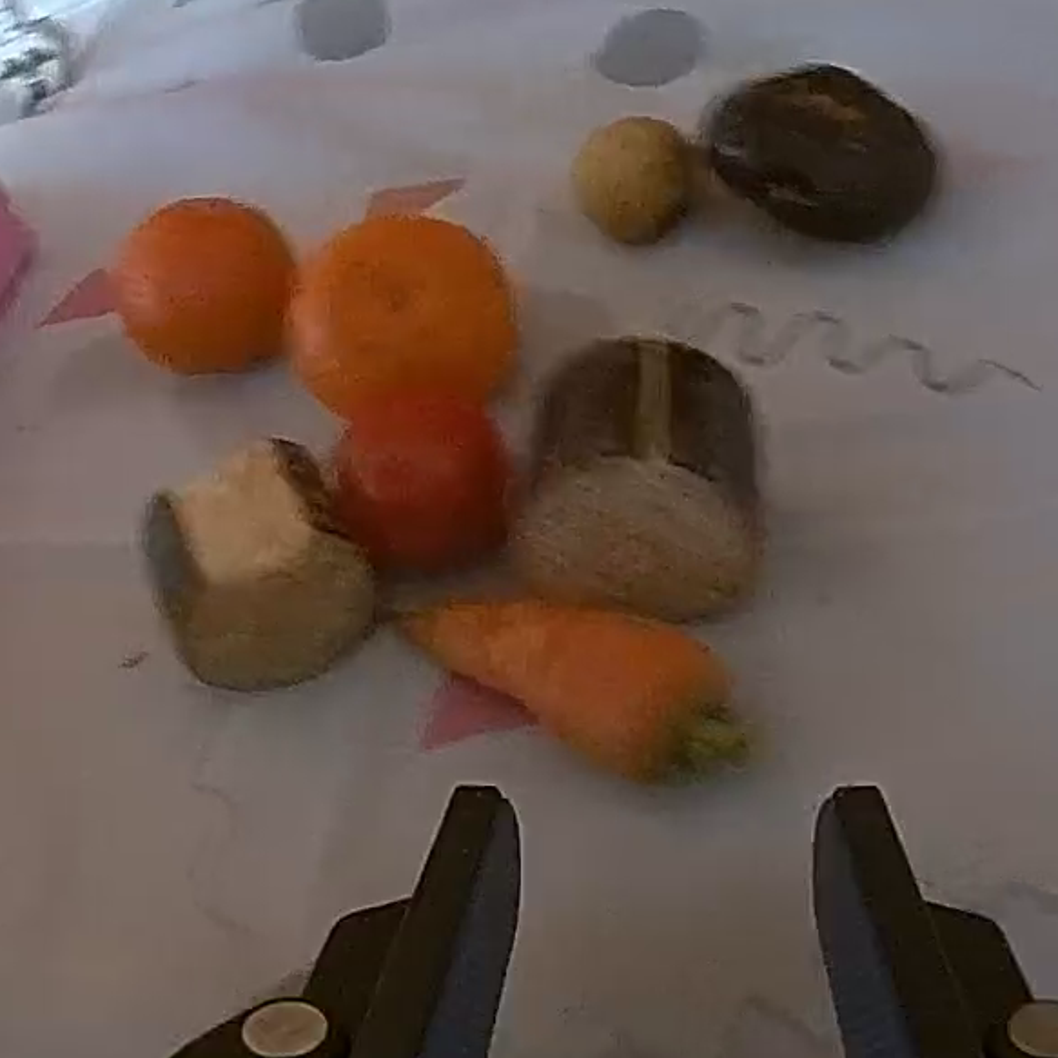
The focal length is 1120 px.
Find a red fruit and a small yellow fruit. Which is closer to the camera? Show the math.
Red fruit: pixel (420, 460), depth ~ 16.7 cm
Small yellow fruit: pixel (632, 173), depth ~ 21.7 cm
Comparison: 16.7 < 21.7
Closer: red fruit
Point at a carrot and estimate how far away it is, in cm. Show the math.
Pixel: (632, 697)
Opposite edges: (560, 741), (590, 608)
Apparent size = sqrt((590 - 560)**2 + (741 - 608)**2) = 136 px
Physical size ~ 1.8 cm
Depth = focal length * physical size / apparent size = 1120 * 1.8 / 136 = 14.8 cm
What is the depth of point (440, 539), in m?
0.168
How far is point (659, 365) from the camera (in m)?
0.155
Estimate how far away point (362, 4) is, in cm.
30.0
